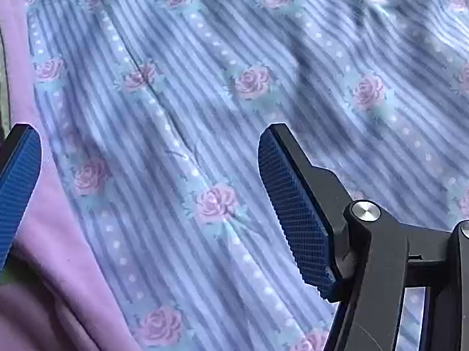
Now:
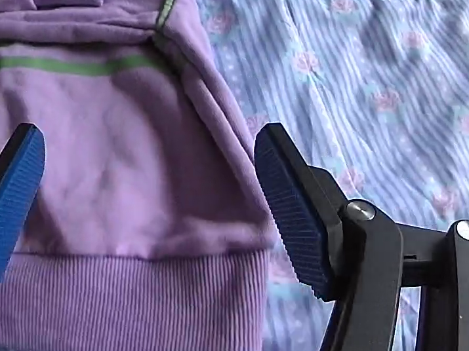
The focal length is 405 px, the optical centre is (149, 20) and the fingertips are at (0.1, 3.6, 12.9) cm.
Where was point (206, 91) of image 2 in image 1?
[76, 324]
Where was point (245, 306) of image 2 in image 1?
out of view
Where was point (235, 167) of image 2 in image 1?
out of view
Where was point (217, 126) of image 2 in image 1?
out of view
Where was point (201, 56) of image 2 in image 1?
[57, 273]
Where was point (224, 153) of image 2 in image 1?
out of view
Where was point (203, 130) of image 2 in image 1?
out of view
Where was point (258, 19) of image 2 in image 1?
[136, 158]
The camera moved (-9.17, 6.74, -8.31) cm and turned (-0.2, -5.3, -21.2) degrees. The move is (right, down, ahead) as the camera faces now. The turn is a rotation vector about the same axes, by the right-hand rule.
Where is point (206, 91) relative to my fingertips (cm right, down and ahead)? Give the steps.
Match in image 1: (76, 324)
Lens distortion: too large to triangulate
Depth by eye ~ 21.6 cm
Right of the camera = (x - centre x) * depth / focal length = (206 - 149) * 21.6 / 405 = 3.0 cm
Down from the camera = (y - centre y) * depth / focal length = (91 - 20) * 21.6 / 405 = 3.8 cm
From the fingertips = (right, down, depth) - fingertips = (3.0, 3.8, 21.6) - (0.1, 3.6, 12.9) = (2.9, 0.2, 8.7) cm
Between the fingers? no
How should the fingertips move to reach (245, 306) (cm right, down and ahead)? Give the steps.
Match in image 1: out of view, so can't triangulate
Depth by eye ~ 14.0 cm
Right of the camera ~ 4.2 cm
Down from the camera ~ 12.4 cm
From the fingertips = (right, down, depth) - fingertips = (4.2, 12.4, 14.0) - (0.1, 3.6, 12.9) = (4.1, 8.8, 1.1) cm
Between the fingers? no
